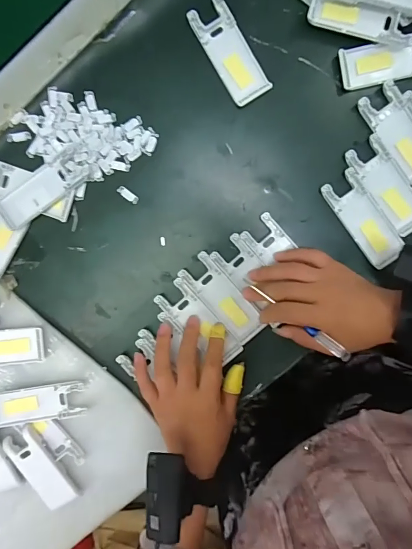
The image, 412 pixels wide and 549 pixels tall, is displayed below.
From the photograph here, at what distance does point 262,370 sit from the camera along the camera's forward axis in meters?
0.44

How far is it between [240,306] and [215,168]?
0.500 feet

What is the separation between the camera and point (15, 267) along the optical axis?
0.43 meters

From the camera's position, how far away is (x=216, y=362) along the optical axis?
0.41m

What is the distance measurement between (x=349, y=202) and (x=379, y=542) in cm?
29.7

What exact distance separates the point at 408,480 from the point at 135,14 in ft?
1.53

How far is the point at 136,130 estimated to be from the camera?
1.336 ft

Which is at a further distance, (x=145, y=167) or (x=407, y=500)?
(x=145, y=167)

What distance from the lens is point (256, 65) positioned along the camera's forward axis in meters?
0.39

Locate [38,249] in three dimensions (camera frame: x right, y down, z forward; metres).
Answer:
(-0.188, -0.028, 0.427)

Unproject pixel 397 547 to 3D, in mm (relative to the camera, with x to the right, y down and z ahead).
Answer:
(109, 155, 228)

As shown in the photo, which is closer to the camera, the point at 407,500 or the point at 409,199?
the point at 407,500

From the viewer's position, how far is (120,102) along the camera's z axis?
1.323ft

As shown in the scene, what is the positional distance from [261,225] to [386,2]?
9.52 inches

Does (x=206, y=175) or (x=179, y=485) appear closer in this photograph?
(x=179, y=485)

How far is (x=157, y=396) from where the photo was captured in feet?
1.36

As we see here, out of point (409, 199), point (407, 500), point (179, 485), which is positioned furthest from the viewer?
point (409, 199)

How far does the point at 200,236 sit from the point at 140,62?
192 mm

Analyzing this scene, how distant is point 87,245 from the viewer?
43.0 centimetres

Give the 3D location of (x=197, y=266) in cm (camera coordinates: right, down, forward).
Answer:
(-1.0, -0.9, 42.6)

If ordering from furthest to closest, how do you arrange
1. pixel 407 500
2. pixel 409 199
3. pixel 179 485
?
pixel 409 199, pixel 179 485, pixel 407 500

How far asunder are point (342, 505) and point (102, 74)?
17.23 inches

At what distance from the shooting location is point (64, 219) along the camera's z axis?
413 mm
